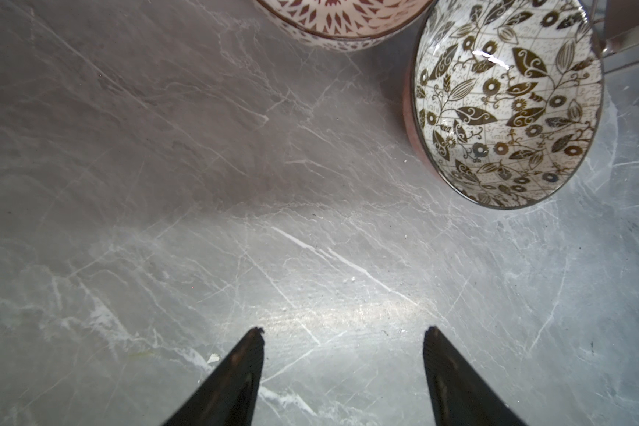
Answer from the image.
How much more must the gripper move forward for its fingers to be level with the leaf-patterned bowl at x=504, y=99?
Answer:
12.5 cm.
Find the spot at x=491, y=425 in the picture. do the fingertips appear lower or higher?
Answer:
Higher.
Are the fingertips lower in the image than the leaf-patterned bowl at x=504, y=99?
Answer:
Yes.
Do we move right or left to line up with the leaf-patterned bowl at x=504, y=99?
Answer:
Right.
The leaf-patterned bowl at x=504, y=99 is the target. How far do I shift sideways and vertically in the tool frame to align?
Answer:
Right: 11.3 cm, up: 6.9 cm.
